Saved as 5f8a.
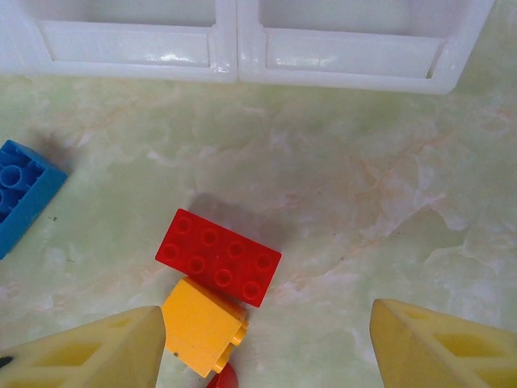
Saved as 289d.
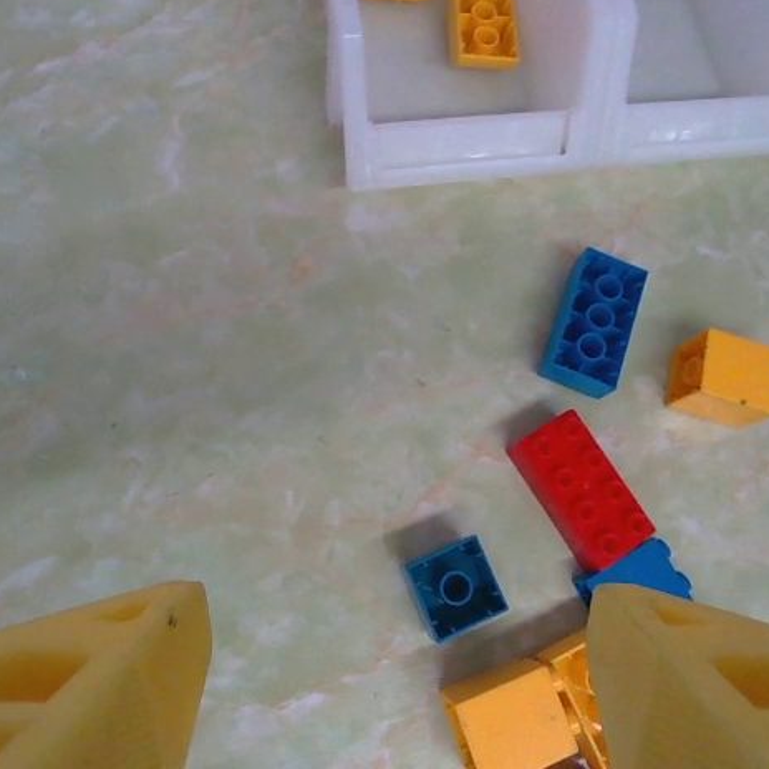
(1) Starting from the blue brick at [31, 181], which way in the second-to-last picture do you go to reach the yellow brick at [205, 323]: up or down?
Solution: down
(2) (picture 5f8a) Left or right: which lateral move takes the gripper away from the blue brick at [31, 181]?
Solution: right
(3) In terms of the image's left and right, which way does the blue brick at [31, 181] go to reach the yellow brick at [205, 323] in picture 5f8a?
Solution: right
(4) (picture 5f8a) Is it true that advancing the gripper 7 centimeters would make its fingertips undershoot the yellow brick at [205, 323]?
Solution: no
